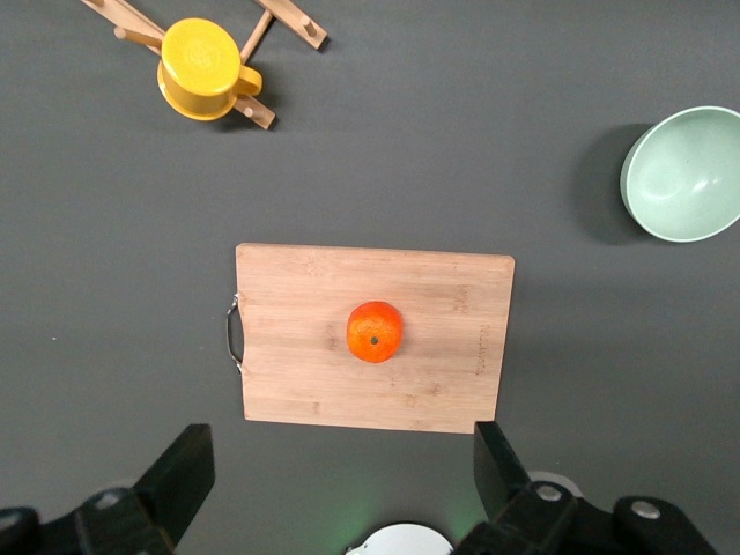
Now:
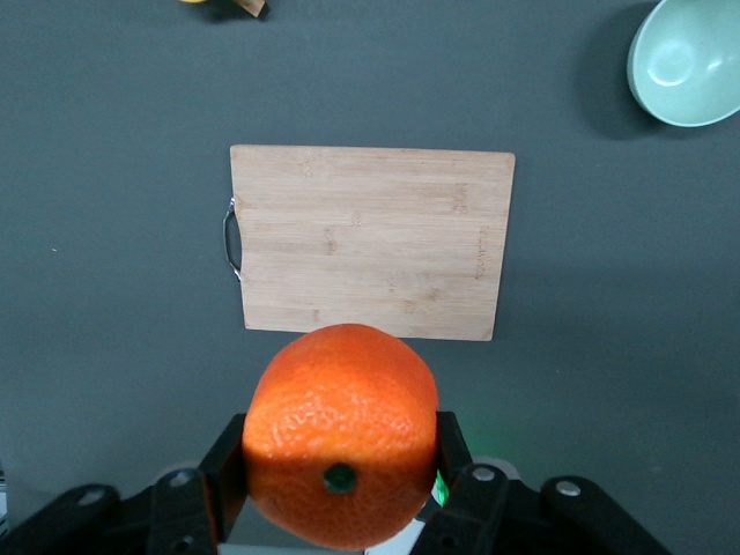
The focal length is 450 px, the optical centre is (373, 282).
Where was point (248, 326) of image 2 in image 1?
[247, 417]
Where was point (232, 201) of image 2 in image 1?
[236, 297]
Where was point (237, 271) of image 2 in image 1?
[239, 363]
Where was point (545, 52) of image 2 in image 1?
[542, 165]
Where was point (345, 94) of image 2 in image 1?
[349, 198]
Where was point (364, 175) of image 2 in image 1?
[367, 275]
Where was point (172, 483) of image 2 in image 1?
on the gripper
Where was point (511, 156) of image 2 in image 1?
[511, 260]
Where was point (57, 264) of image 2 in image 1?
[55, 352]
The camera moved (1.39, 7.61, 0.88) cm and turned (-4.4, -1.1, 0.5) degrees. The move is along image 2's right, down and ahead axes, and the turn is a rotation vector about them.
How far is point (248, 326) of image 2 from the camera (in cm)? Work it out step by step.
Match in image 1: (247, 417)
Lens distortion: small
Corrected for the turn = (247, 417) rotated by (4.4, 1.1, -0.5) degrees = (260, 381)
Disparity in y = 381 - 326 = 55 px
Pixels from centre = 381 - 282 = 99 px
Depth = (focal length * move down - pixels from centre * move ahead) / disparity = (450 * 7.61 - 99 * 0.88) / 55 = (3424.5 - 87.12) / 55 = 3337.38 / 55 = 60.7 cm
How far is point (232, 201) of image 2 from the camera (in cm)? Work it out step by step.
Match in image 1: (236, 297)
Lens distortion: small
Corrected for the turn = (236, 297) rotated by (4.4, 1.1, -0.5) degrees = (245, 264)
Disparity in y = 264 - 201 = 63 px
Pixels from centre = 264 - 282 = -18 px
Depth = (focal length * move down - pixels from centre * move ahead) / disparity = (450 * 7.61 - (-18) * 0.88) / 63 = (3424.5 - (-15.84)) / 63 = 3440.34 / 63 = 54.6 cm
